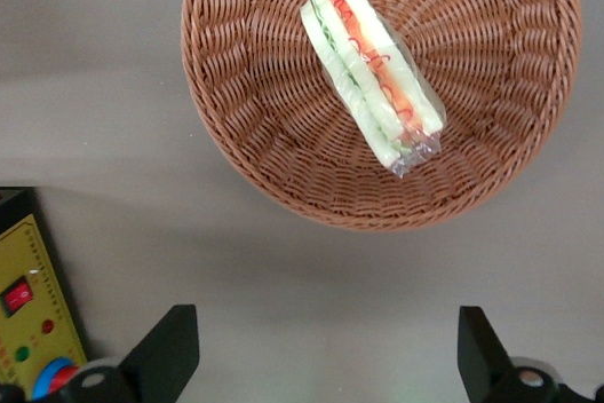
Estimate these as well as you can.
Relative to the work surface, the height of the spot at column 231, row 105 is 37 millimeters.
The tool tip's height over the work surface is 259 millimeters.
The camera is 386 millimeters above the work surface.
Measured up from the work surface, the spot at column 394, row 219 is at 55 millimeters.
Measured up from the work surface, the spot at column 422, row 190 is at 34 millimeters.
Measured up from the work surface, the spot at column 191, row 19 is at 54 millimeters.
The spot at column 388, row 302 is 0 millimeters above the work surface.
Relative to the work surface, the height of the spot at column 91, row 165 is 0 millimeters.
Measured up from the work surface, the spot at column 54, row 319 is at 40 millimeters.
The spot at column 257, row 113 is 20 millimeters above the work surface.
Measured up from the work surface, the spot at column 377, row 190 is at 28 millimeters.
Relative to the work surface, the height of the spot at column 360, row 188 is 26 millimeters.
